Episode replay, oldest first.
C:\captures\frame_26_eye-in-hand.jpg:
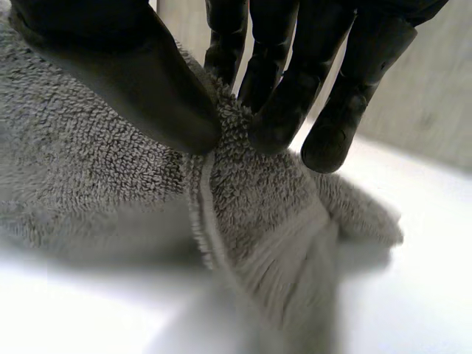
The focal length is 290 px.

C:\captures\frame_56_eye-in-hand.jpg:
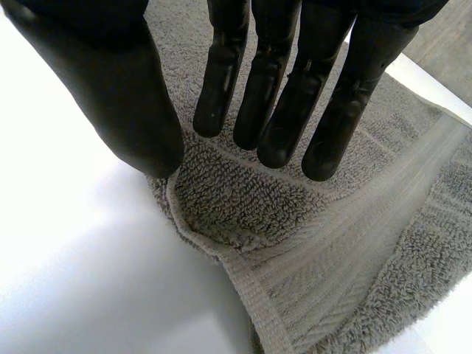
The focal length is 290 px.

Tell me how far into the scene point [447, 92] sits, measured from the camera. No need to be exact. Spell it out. Fifty-four centimetres
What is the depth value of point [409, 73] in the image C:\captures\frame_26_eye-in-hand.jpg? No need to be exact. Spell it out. Fifty-five centimetres
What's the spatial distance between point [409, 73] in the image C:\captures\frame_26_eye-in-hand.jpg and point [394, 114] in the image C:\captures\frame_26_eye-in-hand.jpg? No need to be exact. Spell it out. Eight centimetres
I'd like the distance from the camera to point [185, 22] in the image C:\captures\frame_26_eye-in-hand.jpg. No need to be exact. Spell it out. Eighty-four centimetres
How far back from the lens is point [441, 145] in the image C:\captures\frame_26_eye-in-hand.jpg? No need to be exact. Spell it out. Fifty-five centimetres
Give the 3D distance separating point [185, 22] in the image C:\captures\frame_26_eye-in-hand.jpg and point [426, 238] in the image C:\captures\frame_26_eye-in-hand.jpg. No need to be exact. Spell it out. Eighty centimetres
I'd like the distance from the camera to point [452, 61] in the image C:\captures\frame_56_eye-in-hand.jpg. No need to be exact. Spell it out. Fifty-four centimetres
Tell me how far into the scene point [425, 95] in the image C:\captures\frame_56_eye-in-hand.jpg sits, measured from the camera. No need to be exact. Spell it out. Forty-nine centimetres
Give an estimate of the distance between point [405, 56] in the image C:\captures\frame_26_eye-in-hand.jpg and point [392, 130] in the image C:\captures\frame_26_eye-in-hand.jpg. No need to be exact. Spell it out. Fourteen centimetres
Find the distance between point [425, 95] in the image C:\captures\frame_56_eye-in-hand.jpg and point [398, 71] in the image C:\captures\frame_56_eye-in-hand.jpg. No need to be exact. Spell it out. Seven centimetres
